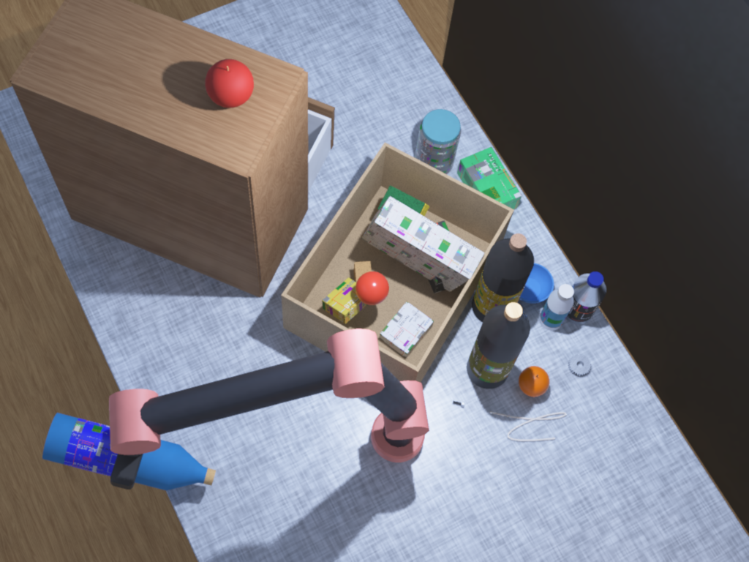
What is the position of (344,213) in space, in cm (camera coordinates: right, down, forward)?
(-6.1, -13.6, 215.3)

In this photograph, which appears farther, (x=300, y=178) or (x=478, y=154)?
(x=478, y=154)

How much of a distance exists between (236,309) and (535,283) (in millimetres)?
630

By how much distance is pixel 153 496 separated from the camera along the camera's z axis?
272.1 cm

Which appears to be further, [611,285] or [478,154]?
[611,285]

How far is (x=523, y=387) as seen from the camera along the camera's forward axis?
2137mm

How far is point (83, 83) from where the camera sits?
5.986 ft

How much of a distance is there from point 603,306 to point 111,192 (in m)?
1.494

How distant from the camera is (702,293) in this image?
8.098 ft

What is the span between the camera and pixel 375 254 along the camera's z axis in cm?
227.8

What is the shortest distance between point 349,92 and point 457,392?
74.7 centimetres

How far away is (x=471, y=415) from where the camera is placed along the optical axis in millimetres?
2147

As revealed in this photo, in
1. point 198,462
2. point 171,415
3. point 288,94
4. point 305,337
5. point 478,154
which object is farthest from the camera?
point 478,154

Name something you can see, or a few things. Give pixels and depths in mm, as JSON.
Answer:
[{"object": "bottle", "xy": [503, 275], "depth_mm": 2014}]

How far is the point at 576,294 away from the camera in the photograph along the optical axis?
2.143 meters

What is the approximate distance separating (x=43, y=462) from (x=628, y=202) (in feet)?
5.287

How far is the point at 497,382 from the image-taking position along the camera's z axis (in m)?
2.138

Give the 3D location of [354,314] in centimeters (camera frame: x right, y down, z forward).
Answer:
(-4.0, 6.7, 214.4)
